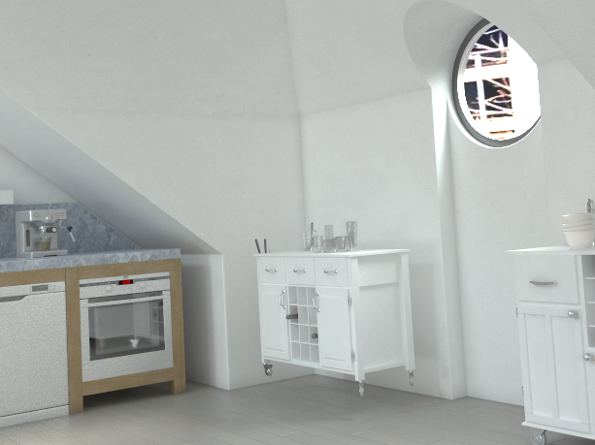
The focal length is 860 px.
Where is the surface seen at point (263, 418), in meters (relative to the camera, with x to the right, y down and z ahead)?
(-0.19, 1.11, 5.02)

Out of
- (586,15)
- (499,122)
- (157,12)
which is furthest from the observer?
(499,122)

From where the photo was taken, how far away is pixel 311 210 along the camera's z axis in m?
6.27

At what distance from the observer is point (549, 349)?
396 centimetres

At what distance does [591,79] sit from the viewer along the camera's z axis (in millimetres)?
2541

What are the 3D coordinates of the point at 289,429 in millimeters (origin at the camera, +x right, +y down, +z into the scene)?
(-40, 1103, 4717)

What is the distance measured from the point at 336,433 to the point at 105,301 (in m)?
1.85

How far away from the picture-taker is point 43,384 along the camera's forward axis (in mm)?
5343

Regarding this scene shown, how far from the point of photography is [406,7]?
15.5ft

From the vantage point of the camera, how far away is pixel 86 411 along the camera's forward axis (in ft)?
18.0

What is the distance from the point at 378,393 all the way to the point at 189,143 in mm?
2035

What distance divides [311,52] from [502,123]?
3697cm

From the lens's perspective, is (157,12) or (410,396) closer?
(157,12)

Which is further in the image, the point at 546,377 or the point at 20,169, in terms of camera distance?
the point at 20,169

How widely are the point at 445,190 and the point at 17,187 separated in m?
3.07

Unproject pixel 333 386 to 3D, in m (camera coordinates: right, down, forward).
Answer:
(0.24, 1.08, 5.83)

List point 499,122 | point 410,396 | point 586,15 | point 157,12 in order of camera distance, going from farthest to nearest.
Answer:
1. point 499,122
2. point 410,396
3. point 157,12
4. point 586,15

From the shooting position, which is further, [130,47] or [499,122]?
[499,122]

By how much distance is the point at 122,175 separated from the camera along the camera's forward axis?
550 cm

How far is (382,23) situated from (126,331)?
2.56 meters

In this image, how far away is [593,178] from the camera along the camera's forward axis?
431cm

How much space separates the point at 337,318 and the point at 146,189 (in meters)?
1.55

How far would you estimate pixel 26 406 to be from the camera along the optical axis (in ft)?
17.3
